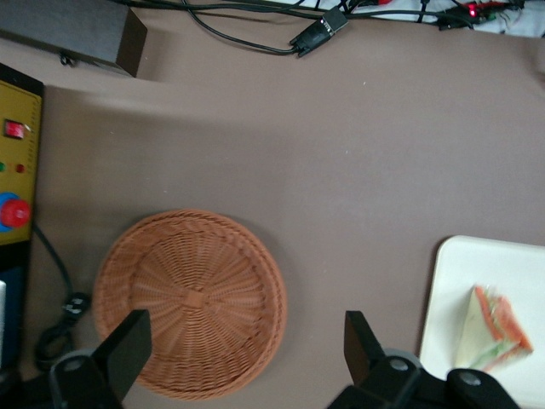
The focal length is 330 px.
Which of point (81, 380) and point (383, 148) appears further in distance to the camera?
point (383, 148)

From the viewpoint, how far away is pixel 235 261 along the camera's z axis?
528 millimetres

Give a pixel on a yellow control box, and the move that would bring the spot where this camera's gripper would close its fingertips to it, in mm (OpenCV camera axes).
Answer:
[17,163], offset (-366, -120, 319)

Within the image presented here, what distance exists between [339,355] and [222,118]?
1.435ft

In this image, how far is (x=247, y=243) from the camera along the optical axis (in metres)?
0.486

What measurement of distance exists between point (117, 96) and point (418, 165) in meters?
0.500

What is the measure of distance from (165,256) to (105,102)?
0.268m

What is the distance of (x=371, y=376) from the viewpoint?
9.9 cm

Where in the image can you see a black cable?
(55,327)

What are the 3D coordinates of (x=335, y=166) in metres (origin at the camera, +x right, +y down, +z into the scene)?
(0.099, -0.068, 0.534)

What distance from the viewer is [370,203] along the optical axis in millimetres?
536

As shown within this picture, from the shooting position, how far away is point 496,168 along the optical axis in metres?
0.530

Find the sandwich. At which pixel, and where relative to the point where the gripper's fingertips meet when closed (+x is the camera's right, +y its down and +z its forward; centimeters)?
[494, 333], offset (35.2, 14.1, 34.5)

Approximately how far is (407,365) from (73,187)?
58.3cm

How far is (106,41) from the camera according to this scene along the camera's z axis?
0.451 metres

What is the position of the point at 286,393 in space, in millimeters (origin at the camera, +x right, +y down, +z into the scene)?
(20, 311, 555)

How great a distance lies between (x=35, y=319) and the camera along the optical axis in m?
0.554

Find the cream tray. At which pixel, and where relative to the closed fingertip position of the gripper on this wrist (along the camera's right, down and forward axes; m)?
[477, 265], offset (0.343, 0.040, 0.373)

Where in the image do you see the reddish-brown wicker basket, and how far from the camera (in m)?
(192, 298), 0.535 m

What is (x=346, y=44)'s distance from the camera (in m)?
0.524
